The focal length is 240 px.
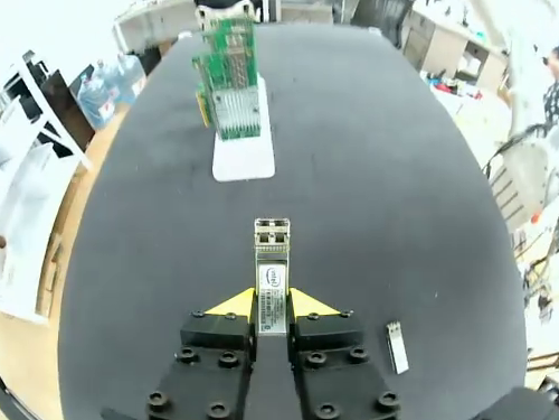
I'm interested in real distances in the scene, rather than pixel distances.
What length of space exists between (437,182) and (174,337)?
399 mm

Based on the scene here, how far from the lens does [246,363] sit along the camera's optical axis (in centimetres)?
6.8

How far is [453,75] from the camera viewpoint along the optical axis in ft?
4.693

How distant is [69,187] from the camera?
3.963ft

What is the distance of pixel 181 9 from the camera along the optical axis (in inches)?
79.75

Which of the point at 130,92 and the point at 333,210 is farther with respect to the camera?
the point at 130,92

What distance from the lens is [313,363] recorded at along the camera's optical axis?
0.063 m

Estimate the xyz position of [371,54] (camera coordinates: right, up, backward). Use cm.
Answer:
(25.1, 41.1, -49.4)

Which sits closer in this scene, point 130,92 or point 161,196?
point 161,196

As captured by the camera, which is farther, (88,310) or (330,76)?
(330,76)

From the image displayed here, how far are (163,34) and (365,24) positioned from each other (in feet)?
8.795

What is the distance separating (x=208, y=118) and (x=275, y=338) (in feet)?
0.828

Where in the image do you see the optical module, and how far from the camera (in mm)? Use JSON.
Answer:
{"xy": [272, 243], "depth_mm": 104}

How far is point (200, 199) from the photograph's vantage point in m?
0.283

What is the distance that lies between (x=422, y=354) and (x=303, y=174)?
26.6cm

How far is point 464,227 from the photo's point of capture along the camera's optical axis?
259 mm

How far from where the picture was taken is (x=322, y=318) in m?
0.083

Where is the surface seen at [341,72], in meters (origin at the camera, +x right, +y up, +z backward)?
(0.137, 0.295, -0.433)

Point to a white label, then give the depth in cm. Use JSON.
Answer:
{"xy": [272, 281], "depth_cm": 10.3}
